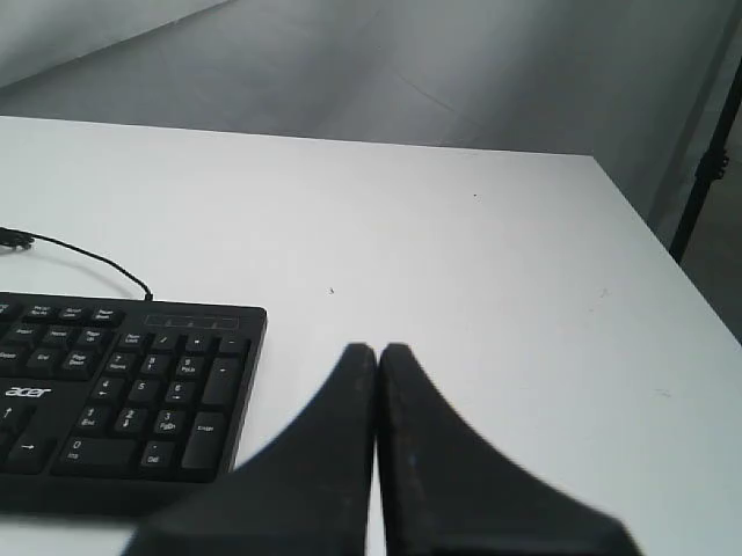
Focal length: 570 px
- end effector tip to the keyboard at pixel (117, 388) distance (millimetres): 239
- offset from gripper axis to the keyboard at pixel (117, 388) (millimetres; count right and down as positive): [-136, 103]
